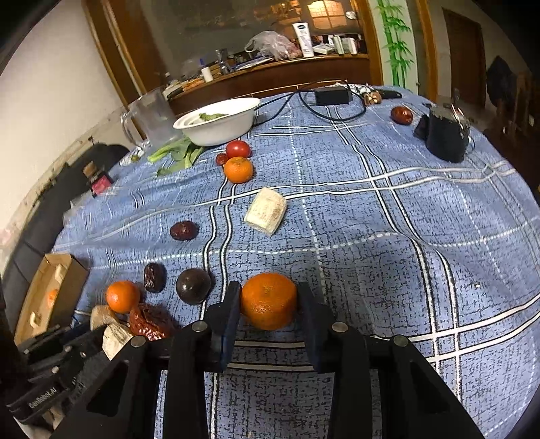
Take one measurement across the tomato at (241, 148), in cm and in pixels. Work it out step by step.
True size ≈ 3.3 cm
Endpoints: (225, 149), (251, 148)
Size in the image = √((251 − 225)² + (149 − 148)²) = 26 px
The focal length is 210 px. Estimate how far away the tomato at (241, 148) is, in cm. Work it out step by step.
Distance from the camera = focal length × true size ÷ size in the image = 210 × 3.3 ÷ 26 = 26.7 cm
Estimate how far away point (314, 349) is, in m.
0.07
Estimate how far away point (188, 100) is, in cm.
83.0
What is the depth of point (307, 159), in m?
0.22
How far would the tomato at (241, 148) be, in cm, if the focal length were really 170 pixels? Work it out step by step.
Distance from the camera = focal length × true size ÷ size in the image = 170 × 3.3 ÷ 26 = 21.6 cm
